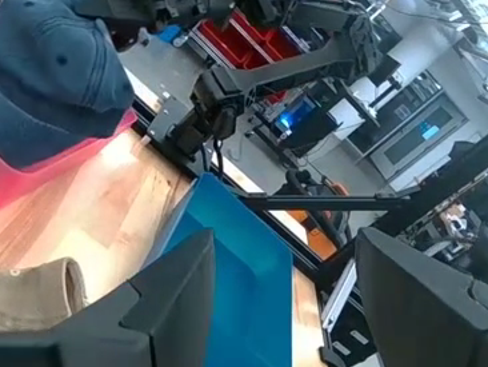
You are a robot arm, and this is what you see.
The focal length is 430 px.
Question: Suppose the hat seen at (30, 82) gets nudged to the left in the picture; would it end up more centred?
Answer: no

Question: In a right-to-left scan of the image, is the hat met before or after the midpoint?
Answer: after

